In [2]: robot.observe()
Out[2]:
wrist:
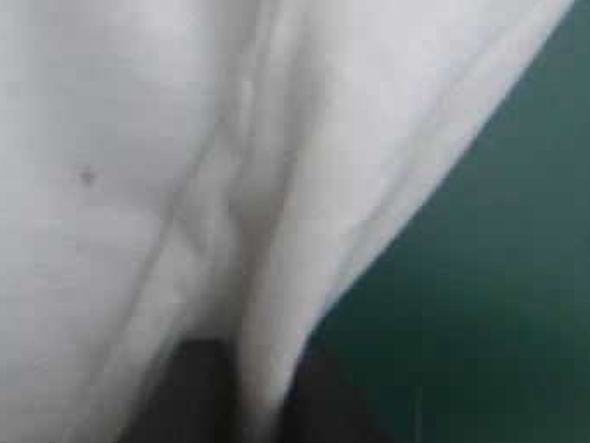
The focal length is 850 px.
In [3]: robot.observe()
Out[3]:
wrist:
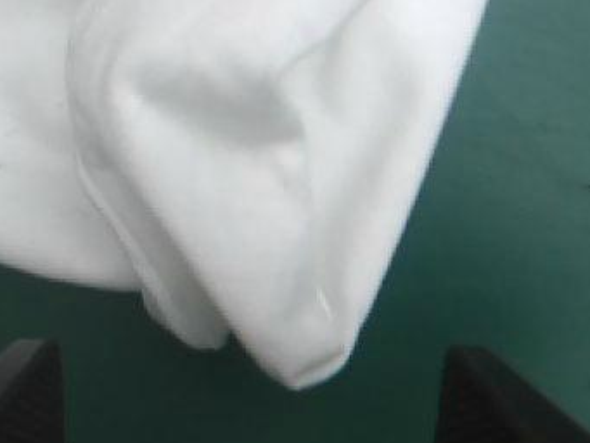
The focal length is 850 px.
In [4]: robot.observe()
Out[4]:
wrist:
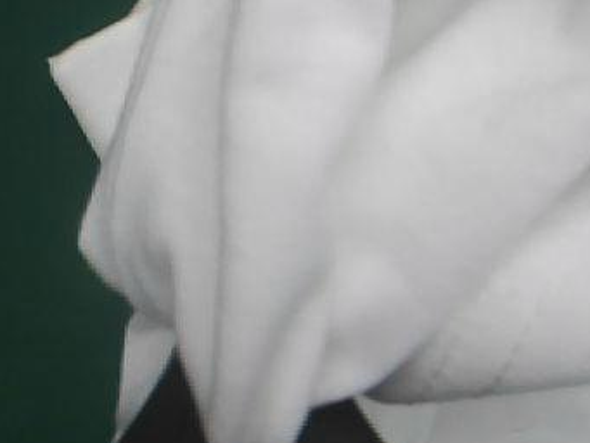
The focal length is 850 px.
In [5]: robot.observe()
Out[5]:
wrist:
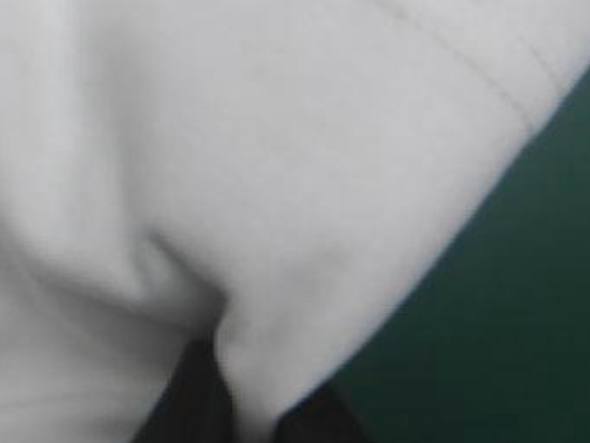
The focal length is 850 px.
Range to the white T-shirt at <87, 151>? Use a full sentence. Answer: In camera coordinates, the white T-shirt at <87, 151> has a depth of 128 mm.
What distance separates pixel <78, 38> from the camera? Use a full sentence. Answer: The camera depth at pixel <78, 38> is 126 mm.
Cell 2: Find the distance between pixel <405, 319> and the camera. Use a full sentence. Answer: The z-distance from the camera to pixel <405, 319> is 126 mm.
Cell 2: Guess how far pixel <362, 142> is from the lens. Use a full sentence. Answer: The distance between the lens and pixel <362, 142> is 112 mm.
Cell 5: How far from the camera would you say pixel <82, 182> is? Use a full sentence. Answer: The camera sees pixel <82, 182> at a depth of 127 mm.
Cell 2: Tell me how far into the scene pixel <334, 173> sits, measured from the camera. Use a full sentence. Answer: Seen from the camera, pixel <334, 173> lies at a depth of 112 mm.
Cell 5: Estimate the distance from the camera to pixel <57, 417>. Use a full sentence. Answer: Seen from the camera, pixel <57, 417> lies at a depth of 137 mm.
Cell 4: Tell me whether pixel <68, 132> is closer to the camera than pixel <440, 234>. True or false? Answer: False
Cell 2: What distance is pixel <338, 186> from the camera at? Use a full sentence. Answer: The z-distance from the camera to pixel <338, 186> is 112 mm.
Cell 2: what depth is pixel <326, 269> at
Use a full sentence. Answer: Pixel <326, 269> lies at roughly 115 mm from the camera.
